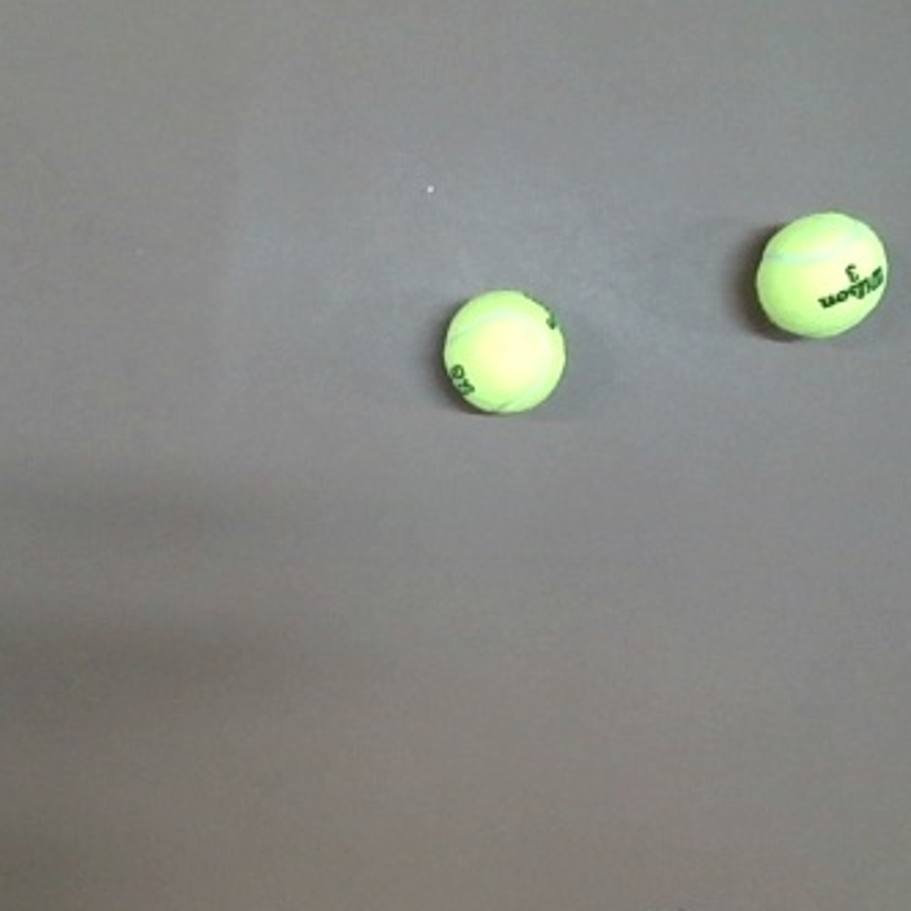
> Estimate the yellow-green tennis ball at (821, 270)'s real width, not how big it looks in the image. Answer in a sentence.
The true width of the yellow-green tennis ball at (821, 270) is 6.6 centimetres.
